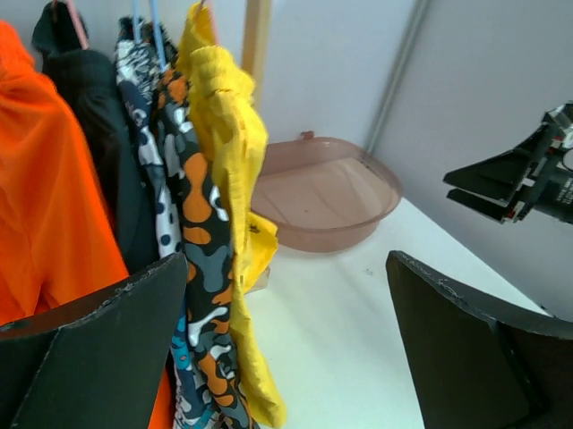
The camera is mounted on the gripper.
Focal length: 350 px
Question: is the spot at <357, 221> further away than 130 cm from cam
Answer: no

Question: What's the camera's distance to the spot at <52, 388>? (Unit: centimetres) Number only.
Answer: 6.4

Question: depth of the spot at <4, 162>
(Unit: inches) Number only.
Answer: 11.6

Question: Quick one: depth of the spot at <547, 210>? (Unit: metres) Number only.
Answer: 0.401

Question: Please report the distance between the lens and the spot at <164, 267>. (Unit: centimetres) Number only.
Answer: 12.1

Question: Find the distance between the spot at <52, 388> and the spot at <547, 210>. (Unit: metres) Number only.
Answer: 0.488

